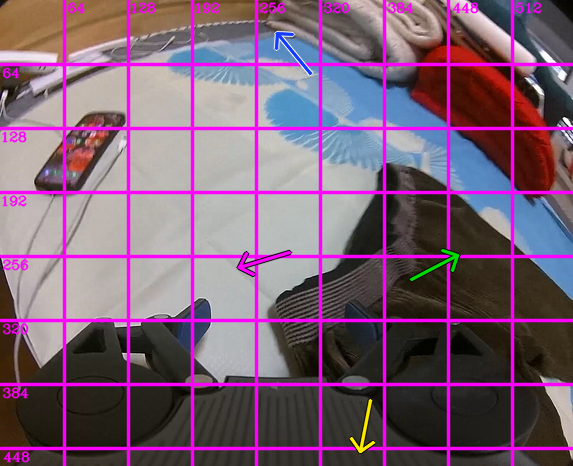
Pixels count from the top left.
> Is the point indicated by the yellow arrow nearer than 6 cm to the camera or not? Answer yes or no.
Yes.
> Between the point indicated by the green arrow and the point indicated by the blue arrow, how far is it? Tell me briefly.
89.5 cm or so.
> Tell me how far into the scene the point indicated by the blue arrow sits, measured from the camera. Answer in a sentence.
It's about 73.9 cm away.
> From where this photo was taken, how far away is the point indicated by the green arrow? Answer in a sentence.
It's 31.5 cm away.
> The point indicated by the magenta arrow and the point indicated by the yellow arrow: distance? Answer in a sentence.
They're about 22.1 cm apart.
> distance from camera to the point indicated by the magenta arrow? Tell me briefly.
Around 25.2 cm.
